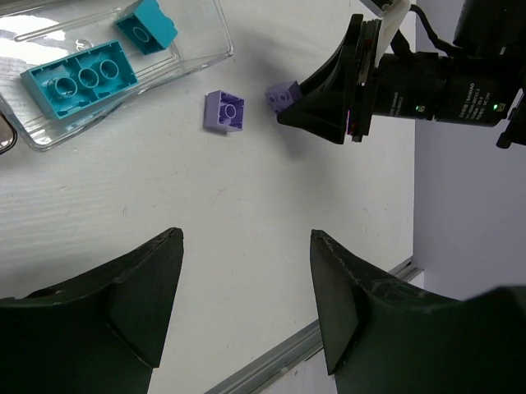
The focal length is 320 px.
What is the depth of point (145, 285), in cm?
10.1
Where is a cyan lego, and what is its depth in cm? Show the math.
Position in the image: (66, 85)
Endpoints: (35, 98), (126, 58)
Apparent span = sqrt((126 - 35)^2 + (98 - 58)^2) = 99 px
Real span ≈ 6.6 cm
Distance from the camera = focal length * real span / apparent span = 320 * 6.6 / 99 = 21.3 cm
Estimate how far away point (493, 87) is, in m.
0.26
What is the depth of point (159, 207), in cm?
28.6
